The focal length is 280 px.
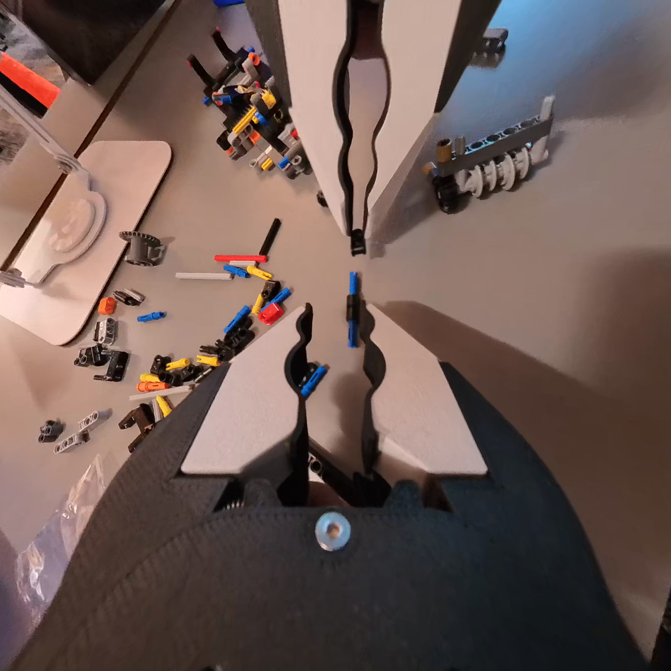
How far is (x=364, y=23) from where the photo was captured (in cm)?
12.7

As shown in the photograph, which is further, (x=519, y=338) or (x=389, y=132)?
(x=519, y=338)

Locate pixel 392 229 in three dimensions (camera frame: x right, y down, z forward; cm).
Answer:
(3.6, -6.8, 18.1)

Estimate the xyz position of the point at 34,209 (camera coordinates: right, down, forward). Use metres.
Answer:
(-0.376, -0.158, 0.352)

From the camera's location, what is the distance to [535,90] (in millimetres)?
174

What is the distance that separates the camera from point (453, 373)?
8.9cm

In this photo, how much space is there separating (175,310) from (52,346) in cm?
14.5

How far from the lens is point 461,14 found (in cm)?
9.3

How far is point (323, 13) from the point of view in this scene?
0.10 meters

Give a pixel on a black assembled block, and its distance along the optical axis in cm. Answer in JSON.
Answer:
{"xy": [254, 120], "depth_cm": 22.1}

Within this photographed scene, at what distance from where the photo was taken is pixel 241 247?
0.22m

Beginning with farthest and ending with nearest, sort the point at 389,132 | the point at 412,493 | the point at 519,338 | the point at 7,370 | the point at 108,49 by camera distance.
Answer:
the point at 108,49, the point at 7,370, the point at 519,338, the point at 389,132, the point at 412,493

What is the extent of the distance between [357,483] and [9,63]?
346.8cm

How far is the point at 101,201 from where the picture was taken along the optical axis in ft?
0.94

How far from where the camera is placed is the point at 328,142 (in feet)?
0.41

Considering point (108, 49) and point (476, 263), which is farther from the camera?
point (108, 49)

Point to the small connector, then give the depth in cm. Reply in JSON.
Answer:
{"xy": [357, 245], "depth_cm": 16.2}

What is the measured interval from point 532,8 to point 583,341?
0.23m

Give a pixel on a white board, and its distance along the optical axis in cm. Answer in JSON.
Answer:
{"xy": [109, 236], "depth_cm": 27.5}

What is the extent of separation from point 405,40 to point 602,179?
12.7cm
